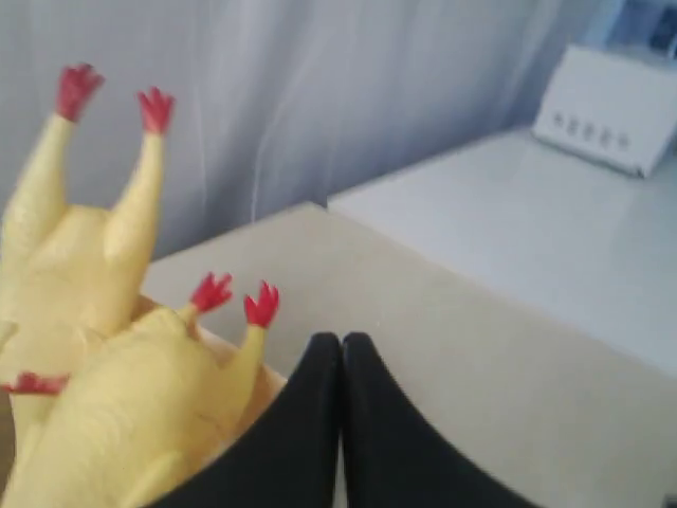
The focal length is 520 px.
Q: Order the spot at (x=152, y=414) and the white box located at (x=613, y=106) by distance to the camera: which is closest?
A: spot at (x=152, y=414)
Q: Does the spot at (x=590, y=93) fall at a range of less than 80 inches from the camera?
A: Yes.
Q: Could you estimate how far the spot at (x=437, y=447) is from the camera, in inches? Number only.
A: 2.9
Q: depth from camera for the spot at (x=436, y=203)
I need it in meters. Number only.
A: 0.959
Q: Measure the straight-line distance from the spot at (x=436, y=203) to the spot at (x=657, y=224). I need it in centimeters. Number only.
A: 43.4
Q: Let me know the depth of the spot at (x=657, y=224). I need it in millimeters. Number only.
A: 1007
